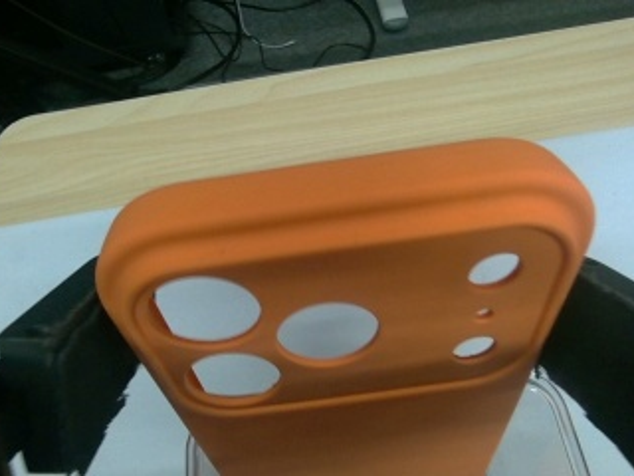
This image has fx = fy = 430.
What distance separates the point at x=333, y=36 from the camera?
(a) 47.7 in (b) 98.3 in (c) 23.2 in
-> (a)
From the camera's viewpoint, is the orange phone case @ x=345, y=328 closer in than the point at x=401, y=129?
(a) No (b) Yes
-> (b)
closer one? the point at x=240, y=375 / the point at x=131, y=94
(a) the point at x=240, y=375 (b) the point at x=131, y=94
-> (a)
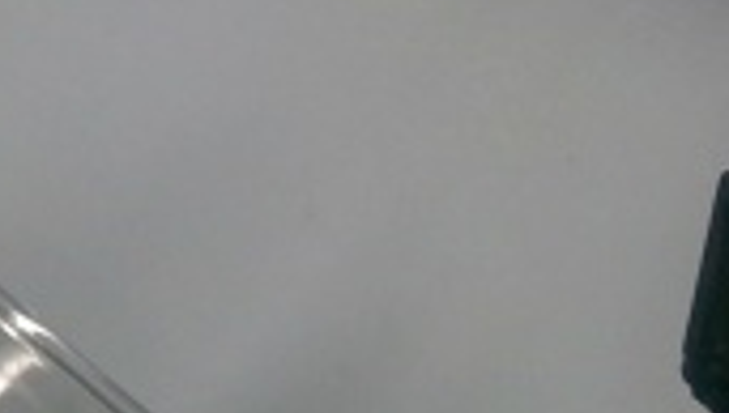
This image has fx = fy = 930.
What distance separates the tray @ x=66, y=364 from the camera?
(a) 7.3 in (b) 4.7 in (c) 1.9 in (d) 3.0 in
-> (a)
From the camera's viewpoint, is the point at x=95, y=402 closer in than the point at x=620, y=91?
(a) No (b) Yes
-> (b)
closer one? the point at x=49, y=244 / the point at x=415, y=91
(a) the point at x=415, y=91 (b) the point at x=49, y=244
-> (b)
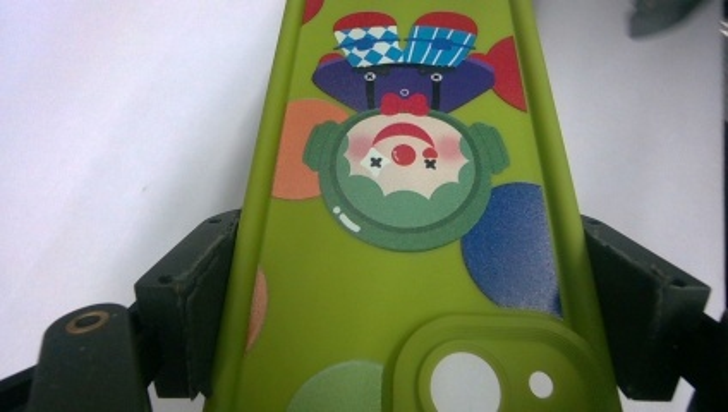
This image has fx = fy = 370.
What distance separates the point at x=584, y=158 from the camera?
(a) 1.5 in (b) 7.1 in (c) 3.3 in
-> (b)
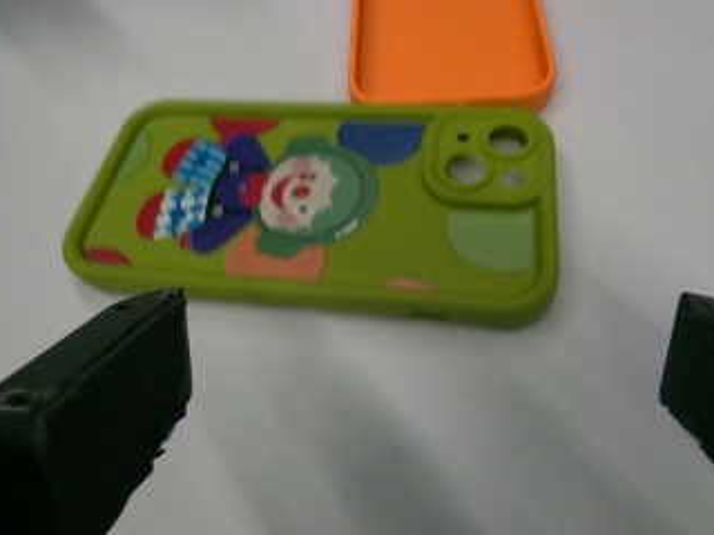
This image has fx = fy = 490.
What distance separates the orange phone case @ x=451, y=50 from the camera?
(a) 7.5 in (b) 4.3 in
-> (a)
